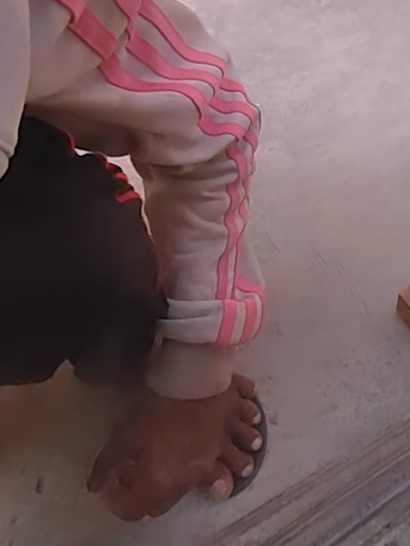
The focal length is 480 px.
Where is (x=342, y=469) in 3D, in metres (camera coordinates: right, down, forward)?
(0.135, 0.182, 0.469)

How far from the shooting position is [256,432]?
0.534 m

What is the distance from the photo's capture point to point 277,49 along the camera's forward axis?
0.852 metres

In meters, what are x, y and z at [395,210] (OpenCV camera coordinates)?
(0.277, -0.090, 0.651)

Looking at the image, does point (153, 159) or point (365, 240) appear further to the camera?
point (365, 240)

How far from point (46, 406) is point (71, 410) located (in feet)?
0.090

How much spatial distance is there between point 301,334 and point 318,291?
0.065 metres

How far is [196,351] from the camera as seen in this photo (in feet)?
1.338

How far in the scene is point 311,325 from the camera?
594mm

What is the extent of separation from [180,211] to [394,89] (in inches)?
22.31

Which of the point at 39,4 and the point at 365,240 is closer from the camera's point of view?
the point at 39,4

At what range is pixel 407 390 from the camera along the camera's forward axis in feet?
1.738

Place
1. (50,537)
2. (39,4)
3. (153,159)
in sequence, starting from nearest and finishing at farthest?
(39,4) < (153,159) < (50,537)

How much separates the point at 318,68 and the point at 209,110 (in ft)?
1.852

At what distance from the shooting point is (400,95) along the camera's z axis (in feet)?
2.420

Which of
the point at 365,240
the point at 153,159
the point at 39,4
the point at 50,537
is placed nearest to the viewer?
the point at 39,4

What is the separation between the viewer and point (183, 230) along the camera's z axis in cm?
38.4

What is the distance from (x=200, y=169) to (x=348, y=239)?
0.348 meters

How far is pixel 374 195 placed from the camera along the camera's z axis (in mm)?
669

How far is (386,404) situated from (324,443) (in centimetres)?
7.9

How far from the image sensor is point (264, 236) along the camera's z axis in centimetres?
66.7

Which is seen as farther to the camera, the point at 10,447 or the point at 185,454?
the point at 10,447

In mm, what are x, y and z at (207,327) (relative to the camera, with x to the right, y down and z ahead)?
(7, 39, 393)
